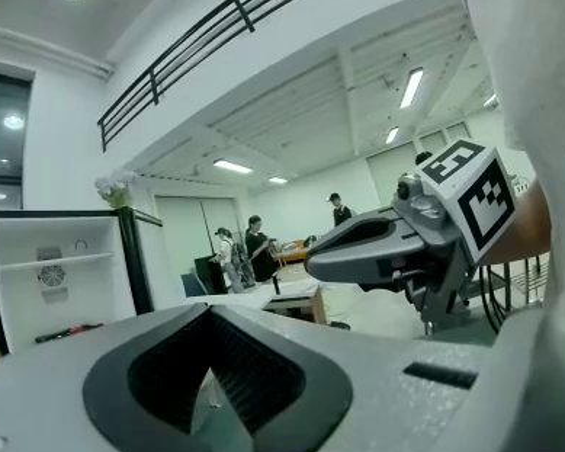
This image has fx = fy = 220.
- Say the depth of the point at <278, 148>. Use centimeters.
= 444.0
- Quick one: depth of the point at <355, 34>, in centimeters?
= 162.3
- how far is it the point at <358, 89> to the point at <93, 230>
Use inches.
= 135.7
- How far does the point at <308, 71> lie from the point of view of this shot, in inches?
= 90.5
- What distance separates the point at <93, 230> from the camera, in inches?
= 23.4
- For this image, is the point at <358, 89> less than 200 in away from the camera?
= yes
